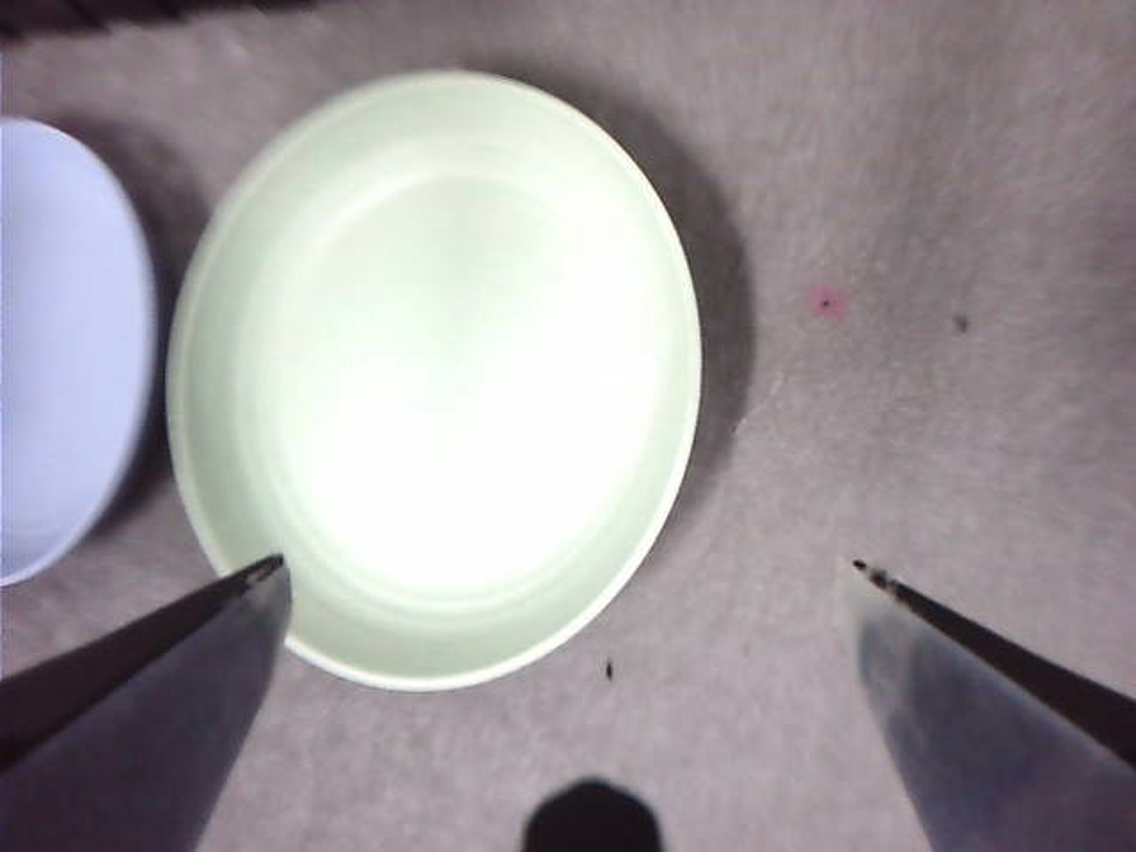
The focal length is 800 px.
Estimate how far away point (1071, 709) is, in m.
0.087
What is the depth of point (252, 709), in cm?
11.4
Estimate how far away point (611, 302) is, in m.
0.261
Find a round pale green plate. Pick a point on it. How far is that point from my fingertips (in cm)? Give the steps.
Where the fingertips would meet: pixel (588, 615), depth ~ 12.3 cm
Round pale green plate: pixel (437, 373), depth ~ 28.4 cm
Ahead = object depth - fingertip depth = 28.4 - 12.3 = 16.1 cm
Right of the fingertips ~ -5.2 cm
Down from the fingertips ~ -4.7 cm
Distance = sqrt(ahead**2 + right**2 + down**2) = sqrt(16.1**2 + (-5.2)**2 + (-4.7)**2) = 17.6 cm
